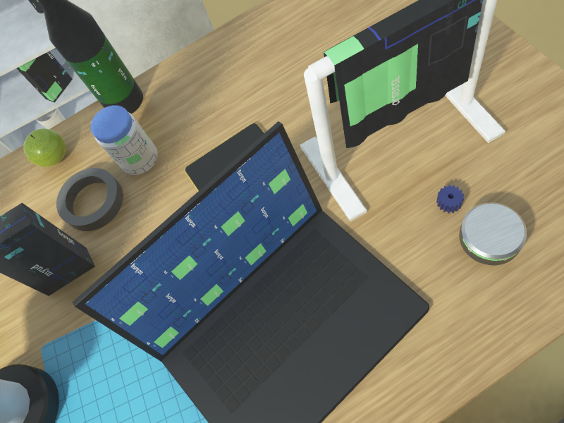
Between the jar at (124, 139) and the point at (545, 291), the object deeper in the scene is the jar at (124, 139).
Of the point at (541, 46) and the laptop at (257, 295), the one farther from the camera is the point at (541, 46).
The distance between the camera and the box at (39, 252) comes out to 73.9 centimeters.
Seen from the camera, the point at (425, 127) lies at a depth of 84.2 centimeters.
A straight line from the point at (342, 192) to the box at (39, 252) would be 45.2 centimeters long.
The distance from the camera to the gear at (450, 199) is 76.0 centimeters.
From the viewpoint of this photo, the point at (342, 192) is 80.5 centimeters away.
